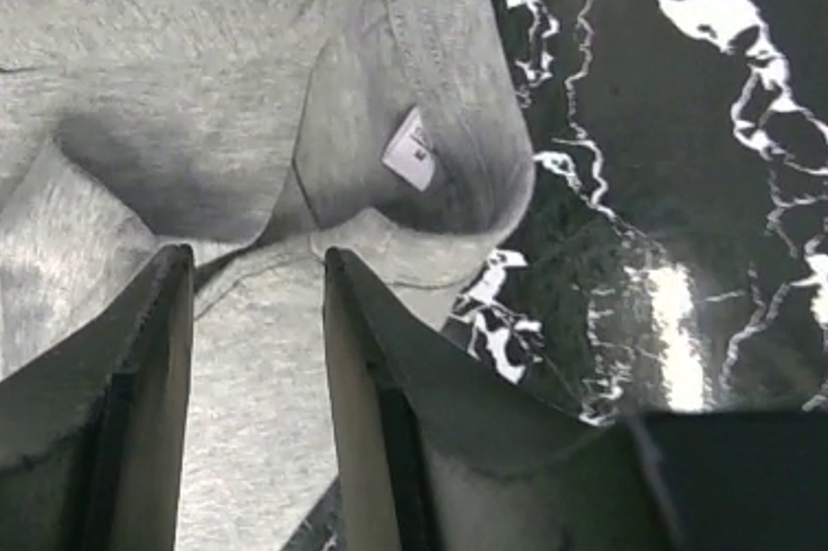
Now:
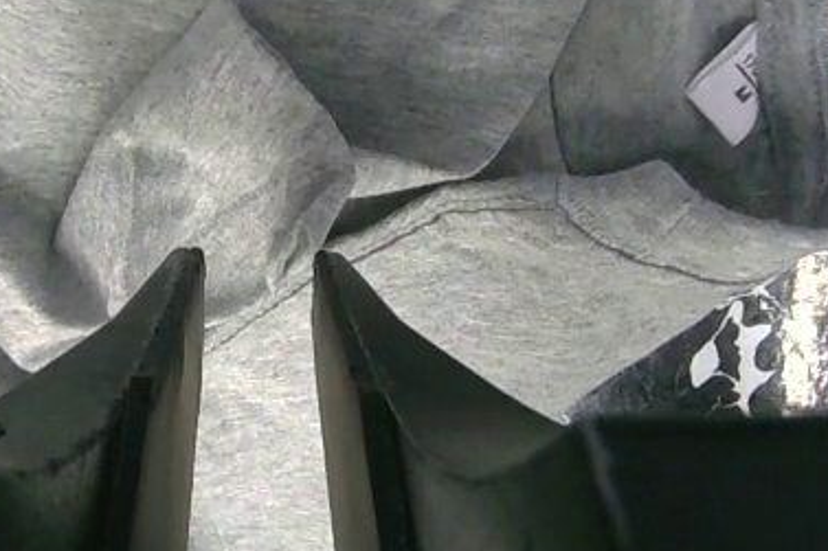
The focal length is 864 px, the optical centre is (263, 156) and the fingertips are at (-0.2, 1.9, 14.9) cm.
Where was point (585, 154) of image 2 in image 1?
[329, 216]
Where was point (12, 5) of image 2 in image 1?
out of view
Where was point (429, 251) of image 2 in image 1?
[237, 312]
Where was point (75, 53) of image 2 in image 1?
out of view
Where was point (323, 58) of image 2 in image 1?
[130, 178]
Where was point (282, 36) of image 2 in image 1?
[97, 166]
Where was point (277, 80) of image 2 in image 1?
[94, 193]
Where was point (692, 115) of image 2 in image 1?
[390, 175]
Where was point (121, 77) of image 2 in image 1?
out of view
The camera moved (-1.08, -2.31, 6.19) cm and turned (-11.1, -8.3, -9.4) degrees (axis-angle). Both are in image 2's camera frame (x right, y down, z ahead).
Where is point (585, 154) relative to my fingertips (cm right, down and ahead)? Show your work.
Same point in image 1: (329, 216)
Lens distortion: small
Corrected for the turn = (329, 216) rotated by (11.1, 8.3, 9.4) degrees = (460, 69)
Disparity in x = 460 − 585 = -125 px
Pixels from centre = 460 − 263 = 197 px
Depth = (focal length × move right − pixels from centre × move ahead) ÷ disparity = (864 × (-1.08) − 197 × 6.19) ÷ (-125) = (-933.12 − 1219.43) ÷ (-125) = -2152.55 ÷ (-125) = 17.2 cm
Right of the camera = (x − centre x) × depth ÷ focal length = (585 − 263) × 17.2 ÷ 864 = 6.4 cm
Down from the camera = (y − centre y) × depth ÷ focal length = (154 − 156) × 17.2 ÷ 864 = 0.0 cm
Offset = (right, down, depth) − fingertips = (6.4, 0.0, 17.2) − (-0.2, 1.9, 14.9) = (6.6, -1.9, 2.3) cm
Between the fingers? no
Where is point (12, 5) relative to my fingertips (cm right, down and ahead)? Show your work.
Same point in image 1: out of view, so can't triangulate
Depth by eye ≈ 17.6 cm
Right of the camera = (x − centre x) × depth ÷ focal length = (12 − 263) × 17.6 ÷ 864 = -5.1 cm
Down from the camera = (y − centre y) × depth ÷ focal length = (5 − 156) × 17.6 ÷ 864 = -3.1 cm
Offset = (right, down, depth) − fingertips = (-5.1, -3.1, 17.6) − (-0.2, 1.9, 14.9) = (-4.9, -5.0, 2.7) cm
Between the fingers? no
